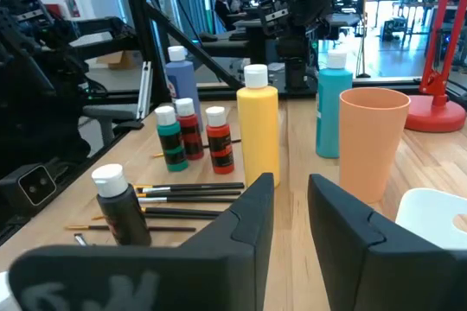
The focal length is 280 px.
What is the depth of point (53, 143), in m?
0.698
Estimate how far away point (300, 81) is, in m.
0.711
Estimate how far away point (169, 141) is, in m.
0.417
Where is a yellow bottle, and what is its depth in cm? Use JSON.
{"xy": [257, 121], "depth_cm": 33.3}
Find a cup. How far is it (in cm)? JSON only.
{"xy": [371, 137], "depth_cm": 30.5}
